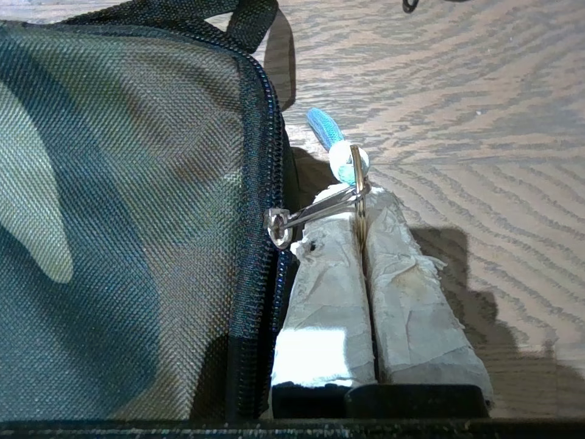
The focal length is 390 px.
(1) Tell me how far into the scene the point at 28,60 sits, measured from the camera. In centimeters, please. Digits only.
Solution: 12.7
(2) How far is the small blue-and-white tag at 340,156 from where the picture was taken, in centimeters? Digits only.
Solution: 12.5
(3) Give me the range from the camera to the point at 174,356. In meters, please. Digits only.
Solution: 0.122
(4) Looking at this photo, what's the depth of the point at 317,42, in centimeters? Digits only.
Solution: 30.5
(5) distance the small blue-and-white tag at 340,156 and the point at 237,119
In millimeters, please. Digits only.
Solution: 34
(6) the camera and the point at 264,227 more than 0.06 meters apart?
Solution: Yes
